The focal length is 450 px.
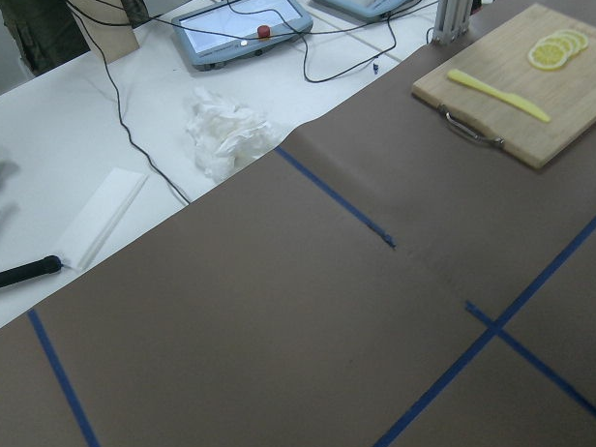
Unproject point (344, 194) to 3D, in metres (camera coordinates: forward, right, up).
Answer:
(0.633, 0.066, 0.040)

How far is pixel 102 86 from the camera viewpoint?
1.016 metres

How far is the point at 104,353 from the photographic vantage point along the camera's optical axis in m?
0.527

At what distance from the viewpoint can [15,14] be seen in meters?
1.233

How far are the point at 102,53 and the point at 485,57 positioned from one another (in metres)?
0.832

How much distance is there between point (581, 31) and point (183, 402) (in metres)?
0.852

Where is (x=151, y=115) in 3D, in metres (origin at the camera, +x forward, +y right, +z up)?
(0.937, -0.305, 0.225)

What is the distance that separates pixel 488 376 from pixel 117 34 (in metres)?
1.030

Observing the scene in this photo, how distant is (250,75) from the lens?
98.2 cm

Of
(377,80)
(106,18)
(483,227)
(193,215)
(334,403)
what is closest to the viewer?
(334,403)

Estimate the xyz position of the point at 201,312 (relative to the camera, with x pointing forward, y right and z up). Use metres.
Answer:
(0.547, -0.117, -0.109)

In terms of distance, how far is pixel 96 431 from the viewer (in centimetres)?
47.6

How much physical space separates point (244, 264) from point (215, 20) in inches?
29.10

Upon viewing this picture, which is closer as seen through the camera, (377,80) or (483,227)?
(483,227)

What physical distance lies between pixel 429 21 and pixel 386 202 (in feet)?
2.047

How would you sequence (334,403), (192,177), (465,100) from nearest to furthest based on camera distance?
(334,403), (465,100), (192,177)

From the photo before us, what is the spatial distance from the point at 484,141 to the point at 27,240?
76.2 cm

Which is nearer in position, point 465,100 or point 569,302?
point 569,302

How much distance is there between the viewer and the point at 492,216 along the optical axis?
1.929 feet

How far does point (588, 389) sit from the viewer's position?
0.454 meters

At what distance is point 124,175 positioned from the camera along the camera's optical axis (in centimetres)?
83.5

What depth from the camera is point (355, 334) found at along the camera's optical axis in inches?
20.15
